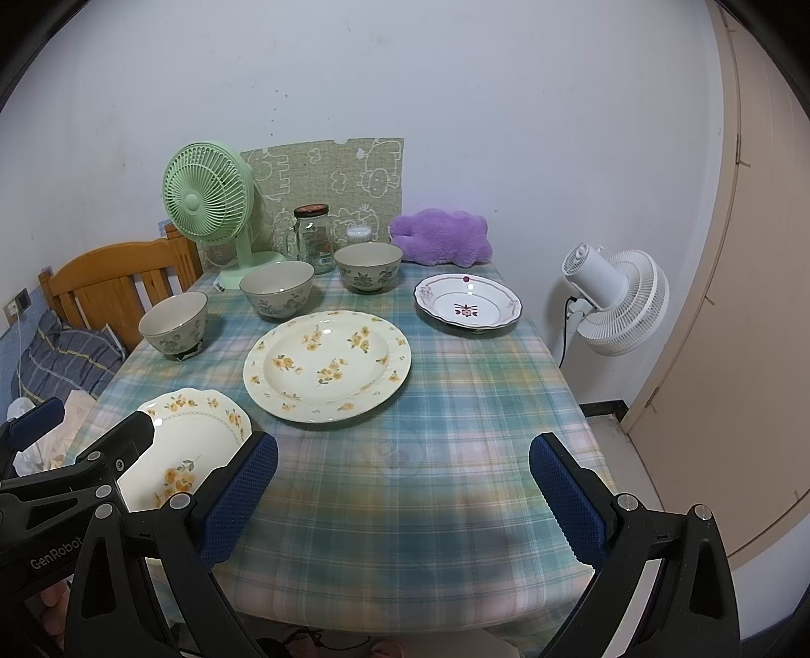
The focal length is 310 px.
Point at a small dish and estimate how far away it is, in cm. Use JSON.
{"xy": [372, 256], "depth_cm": 58.0}
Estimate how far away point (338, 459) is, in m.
0.290
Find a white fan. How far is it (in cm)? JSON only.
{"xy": [622, 304], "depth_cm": 58.2}
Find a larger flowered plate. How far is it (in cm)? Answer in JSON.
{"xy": [330, 366], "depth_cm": 39.2}
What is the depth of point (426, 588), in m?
0.191
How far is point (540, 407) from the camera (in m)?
0.347
